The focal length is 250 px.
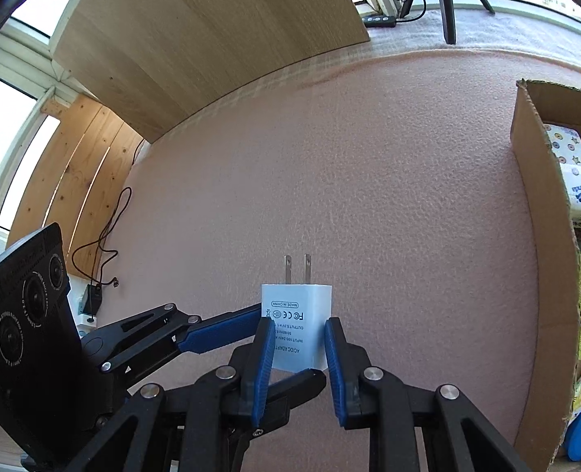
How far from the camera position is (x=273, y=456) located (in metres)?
0.15

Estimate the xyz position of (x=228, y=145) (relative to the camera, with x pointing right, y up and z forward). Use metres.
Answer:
(-0.087, 0.128, 0.332)

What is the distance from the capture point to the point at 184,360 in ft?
0.78

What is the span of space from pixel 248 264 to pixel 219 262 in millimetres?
40

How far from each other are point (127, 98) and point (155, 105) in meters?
0.08

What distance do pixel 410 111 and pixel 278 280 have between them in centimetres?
20.0

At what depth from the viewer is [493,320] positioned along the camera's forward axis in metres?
0.12

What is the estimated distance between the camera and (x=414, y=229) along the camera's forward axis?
0.545 ft

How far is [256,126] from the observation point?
1.026ft

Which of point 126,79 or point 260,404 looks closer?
point 260,404

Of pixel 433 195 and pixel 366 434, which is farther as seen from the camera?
pixel 433 195

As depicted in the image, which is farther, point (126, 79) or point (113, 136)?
point (113, 136)

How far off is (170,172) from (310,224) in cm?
32.2

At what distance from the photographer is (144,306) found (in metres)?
0.32

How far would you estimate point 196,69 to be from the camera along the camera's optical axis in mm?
365

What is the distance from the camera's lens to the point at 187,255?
29.2 cm

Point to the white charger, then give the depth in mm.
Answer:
(296,328), 119 mm

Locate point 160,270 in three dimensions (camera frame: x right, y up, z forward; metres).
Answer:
(-0.182, -0.045, 0.317)
